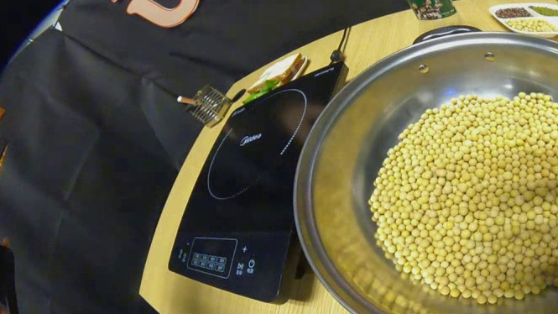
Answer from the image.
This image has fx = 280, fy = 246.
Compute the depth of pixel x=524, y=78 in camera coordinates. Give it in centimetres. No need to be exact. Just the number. 15
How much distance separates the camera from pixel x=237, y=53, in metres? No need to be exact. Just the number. 0.82
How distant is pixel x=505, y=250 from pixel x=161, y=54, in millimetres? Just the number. 1026
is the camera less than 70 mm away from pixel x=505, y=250 No
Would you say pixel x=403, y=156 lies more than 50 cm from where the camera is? No
